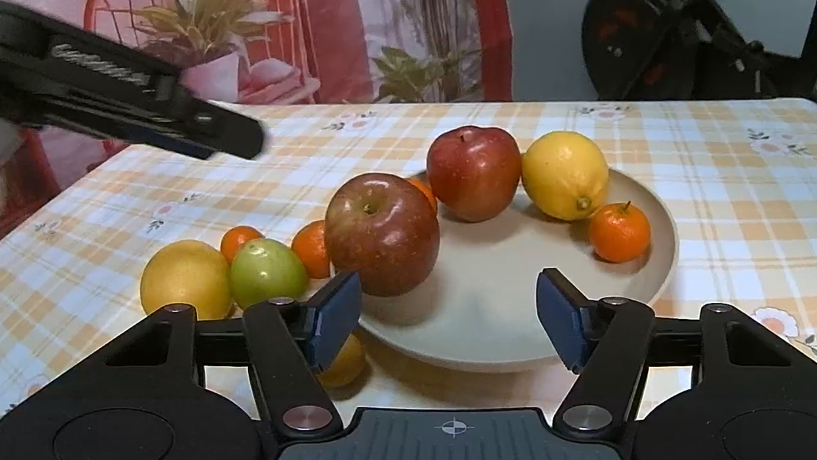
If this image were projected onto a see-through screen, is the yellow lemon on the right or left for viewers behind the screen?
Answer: left
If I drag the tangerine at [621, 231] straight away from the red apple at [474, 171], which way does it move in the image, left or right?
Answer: right
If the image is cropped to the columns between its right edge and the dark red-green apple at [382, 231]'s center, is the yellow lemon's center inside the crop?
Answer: yes
